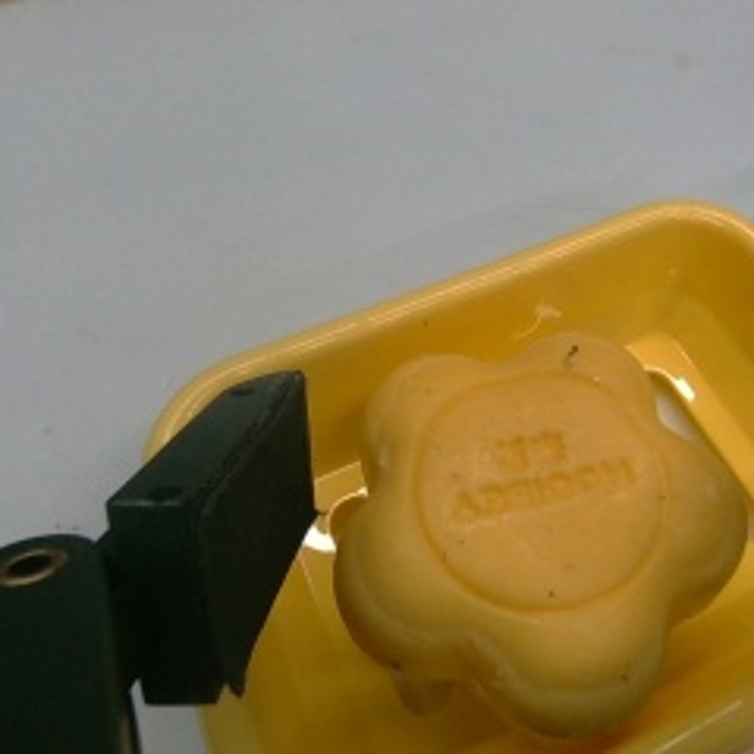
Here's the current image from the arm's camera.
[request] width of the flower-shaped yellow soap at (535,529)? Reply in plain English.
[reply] Side to side, the width of the flower-shaped yellow soap at (535,529) is about 56 mm.
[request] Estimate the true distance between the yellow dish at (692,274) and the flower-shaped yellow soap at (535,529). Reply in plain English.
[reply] The estimated distance from the flower-shaped yellow soap at (535,529) to the yellow dish at (692,274) is 79 mm.
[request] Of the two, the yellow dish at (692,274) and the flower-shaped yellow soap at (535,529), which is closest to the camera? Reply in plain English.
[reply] Comparing the yellow dish at (692,274) and the flower-shaped yellow soap at (535,529), the smaller distance from the camera belongs to the flower-shaped yellow soap.
